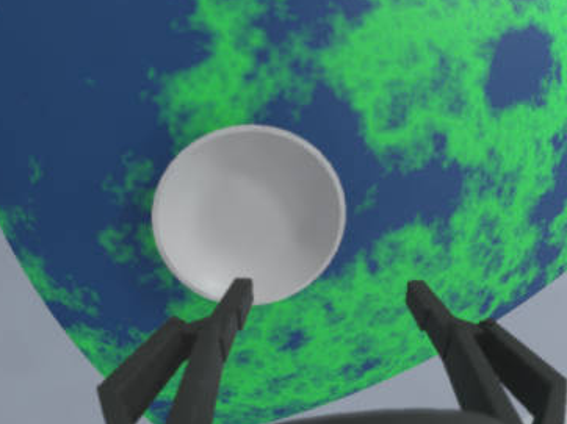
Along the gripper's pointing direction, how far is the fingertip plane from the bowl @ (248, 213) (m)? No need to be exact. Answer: 0.03 m
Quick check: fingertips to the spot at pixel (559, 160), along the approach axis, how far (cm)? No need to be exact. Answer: 10 cm
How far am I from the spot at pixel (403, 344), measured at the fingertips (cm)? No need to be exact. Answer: 15 cm
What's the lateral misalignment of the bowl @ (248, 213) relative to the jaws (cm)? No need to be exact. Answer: left 5 cm
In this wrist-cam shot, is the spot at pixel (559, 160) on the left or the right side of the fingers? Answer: right
